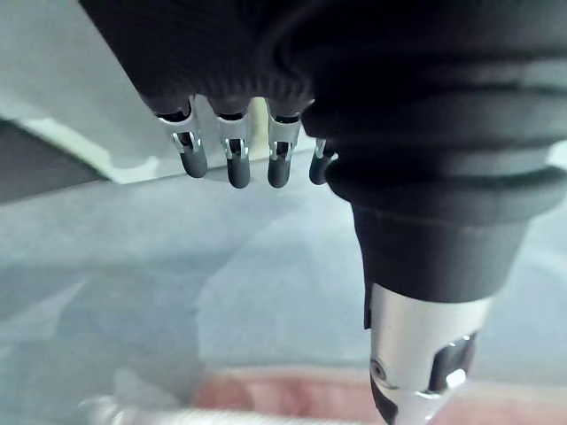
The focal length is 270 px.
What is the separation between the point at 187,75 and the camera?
66 mm

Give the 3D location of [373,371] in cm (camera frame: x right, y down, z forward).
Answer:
(2.4, 4.3, 7.7)

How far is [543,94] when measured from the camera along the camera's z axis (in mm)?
41

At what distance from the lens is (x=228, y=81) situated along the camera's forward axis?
0.214 feet

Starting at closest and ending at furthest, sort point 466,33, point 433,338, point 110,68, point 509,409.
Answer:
point 466,33, point 433,338, point 110,68, point 509,409

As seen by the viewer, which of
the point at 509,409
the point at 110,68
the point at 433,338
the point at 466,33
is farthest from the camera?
the point at 509,409

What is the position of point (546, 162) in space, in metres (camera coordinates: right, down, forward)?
(0.046, -0.011, 0.048)

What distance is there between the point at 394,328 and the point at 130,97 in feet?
0.412

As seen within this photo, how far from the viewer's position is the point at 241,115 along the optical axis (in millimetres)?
120

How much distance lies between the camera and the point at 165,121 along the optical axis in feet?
0.348

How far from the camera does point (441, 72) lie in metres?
0.042

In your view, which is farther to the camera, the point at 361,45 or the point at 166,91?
the point at 166,91

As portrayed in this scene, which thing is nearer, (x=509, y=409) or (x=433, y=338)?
(x=433, y=338)

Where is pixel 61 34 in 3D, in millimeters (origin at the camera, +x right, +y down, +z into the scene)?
(-67, -55, 77)

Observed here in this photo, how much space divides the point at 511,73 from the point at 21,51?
0.127 m

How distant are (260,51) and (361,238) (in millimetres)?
46

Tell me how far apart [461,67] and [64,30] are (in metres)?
0.103

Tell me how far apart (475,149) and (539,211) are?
0.020m

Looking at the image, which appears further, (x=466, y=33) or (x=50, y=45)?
(x=50, y=45)

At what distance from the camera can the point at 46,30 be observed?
75mm

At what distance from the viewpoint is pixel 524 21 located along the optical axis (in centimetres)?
3.4

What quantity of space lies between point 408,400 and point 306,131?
0.260ft

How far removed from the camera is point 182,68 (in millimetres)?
64
